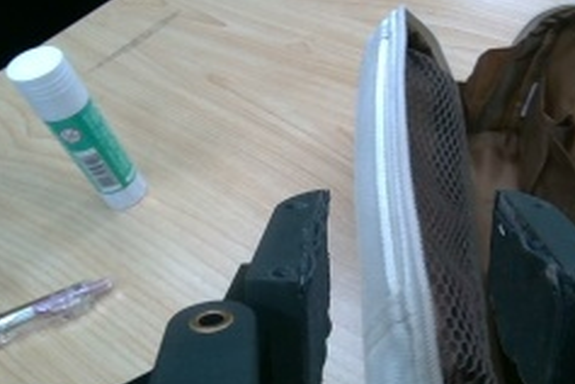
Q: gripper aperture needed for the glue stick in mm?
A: 23
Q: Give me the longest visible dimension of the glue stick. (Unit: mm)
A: 97
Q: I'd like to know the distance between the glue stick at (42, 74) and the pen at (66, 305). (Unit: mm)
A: 113
